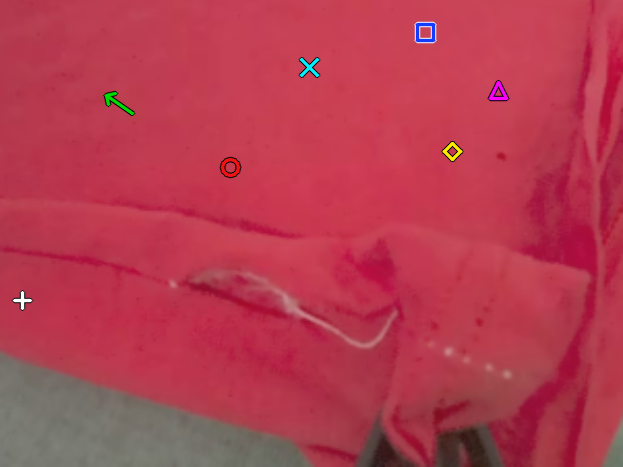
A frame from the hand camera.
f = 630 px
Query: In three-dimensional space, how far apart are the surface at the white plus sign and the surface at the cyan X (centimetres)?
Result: Approximately 8.6 cm.
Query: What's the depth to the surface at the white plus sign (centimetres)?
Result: Approximately 15.1 cm.
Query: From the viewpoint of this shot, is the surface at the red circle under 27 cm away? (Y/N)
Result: Y.
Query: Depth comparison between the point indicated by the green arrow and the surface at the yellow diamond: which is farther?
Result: The point indicated by the green arrow.
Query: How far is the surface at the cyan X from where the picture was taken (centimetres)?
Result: Approximately 16.1 cm.
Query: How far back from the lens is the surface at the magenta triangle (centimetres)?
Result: Approximately 14.8 cm.
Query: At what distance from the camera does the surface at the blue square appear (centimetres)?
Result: Approximately 15.8 cm.
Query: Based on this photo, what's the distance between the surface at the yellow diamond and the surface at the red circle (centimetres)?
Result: Approximately 5.2 cm.
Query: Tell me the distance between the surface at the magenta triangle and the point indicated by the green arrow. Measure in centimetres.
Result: Approximately 9.6 cm.
